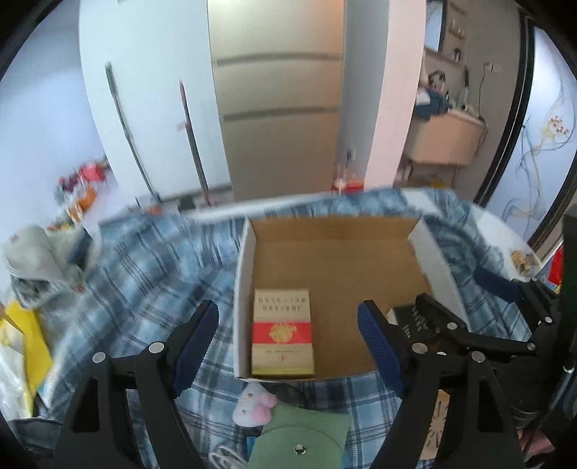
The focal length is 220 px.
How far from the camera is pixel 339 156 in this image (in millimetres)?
1520

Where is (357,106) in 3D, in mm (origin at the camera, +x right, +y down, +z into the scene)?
(418, -822, 1103)

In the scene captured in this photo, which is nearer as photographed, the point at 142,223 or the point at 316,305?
the point at 316,305

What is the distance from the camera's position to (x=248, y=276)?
246 millimetres

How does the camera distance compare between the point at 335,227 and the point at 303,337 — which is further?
the point at 335,227

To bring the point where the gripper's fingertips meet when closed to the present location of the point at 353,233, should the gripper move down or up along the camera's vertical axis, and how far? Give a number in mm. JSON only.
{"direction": "up", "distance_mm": 48}

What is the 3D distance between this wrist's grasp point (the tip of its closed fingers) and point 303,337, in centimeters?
8.5

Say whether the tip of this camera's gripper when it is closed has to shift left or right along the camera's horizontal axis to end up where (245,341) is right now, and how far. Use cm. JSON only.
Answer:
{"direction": "left", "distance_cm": 3.9}

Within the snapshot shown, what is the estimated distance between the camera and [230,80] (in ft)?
2.176

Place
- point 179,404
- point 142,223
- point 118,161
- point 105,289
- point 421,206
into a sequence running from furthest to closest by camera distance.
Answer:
point 118,161, point 421,206, point 142,223, point 105,289, point 179,404

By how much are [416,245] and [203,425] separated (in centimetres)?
34.9

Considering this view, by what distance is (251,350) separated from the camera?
0.186 m

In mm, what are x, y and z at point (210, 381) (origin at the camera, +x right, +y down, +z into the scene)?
(-78, 137, 181)

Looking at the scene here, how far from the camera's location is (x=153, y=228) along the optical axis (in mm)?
293

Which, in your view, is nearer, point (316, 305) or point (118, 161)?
point (316, 305)

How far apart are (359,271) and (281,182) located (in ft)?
2.924

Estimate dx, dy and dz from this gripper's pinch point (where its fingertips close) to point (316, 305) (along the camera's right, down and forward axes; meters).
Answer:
(0.032, 0.034, 0.110)

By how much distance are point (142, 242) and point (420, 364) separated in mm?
340

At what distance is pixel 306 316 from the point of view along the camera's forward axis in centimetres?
20.9

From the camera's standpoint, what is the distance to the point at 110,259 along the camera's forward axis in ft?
0.750

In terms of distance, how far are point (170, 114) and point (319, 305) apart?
4.733ft

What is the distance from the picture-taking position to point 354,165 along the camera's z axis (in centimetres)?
134.3

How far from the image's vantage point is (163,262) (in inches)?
10.47

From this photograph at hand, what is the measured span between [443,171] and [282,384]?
2.390 metres

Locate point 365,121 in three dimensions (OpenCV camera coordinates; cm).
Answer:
(44.1, -70.2, 108.4)

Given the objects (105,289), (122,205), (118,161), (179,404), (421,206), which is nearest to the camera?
(179,404)

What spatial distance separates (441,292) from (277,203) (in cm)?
28.3
